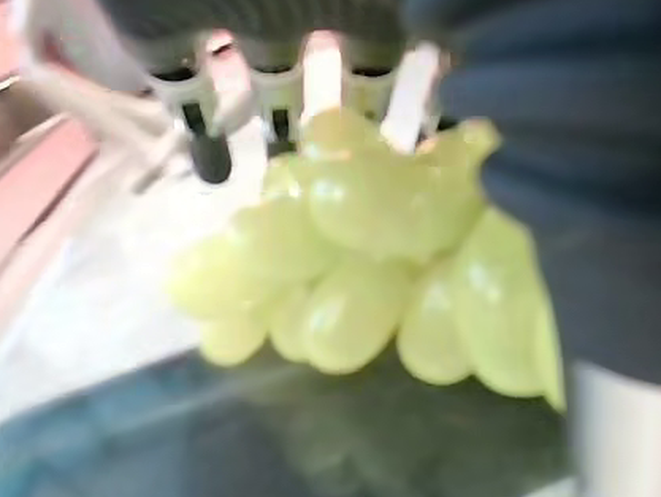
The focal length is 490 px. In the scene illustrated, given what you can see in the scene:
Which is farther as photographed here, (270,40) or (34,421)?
(34,421)

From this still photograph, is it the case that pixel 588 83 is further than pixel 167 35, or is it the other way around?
pixel 167 35

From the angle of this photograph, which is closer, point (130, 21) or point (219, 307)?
point (130, 21)

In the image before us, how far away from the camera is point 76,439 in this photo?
131mm

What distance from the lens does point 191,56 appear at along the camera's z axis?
10.5 cm

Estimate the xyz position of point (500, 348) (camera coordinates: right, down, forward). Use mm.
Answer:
(32, 19, 92)

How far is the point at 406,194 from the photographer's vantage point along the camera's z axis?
3.97 inches

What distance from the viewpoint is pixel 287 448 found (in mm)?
107

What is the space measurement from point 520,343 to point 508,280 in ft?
0.039

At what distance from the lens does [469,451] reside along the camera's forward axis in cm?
11.4

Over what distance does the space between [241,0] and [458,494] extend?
0.106m

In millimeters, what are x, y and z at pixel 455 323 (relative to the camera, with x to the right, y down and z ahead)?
(26, 16, 103)

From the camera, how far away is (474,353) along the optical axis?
0.099 metres

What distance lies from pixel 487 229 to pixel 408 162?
2.1cm

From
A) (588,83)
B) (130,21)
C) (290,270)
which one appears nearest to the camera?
(588,83)

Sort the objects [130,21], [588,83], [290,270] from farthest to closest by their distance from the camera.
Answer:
1. [290,270]
2. [130,21]
3. [588,83]

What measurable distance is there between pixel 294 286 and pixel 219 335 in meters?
0.024

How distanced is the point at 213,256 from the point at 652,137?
0.090 metres

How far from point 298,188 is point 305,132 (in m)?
0.016

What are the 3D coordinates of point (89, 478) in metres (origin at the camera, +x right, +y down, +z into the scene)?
(-0.061, 0.058, 0.120)

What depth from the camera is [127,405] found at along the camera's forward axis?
0.435ft

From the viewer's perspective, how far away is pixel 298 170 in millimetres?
113

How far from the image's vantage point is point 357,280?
11.3 centimetres
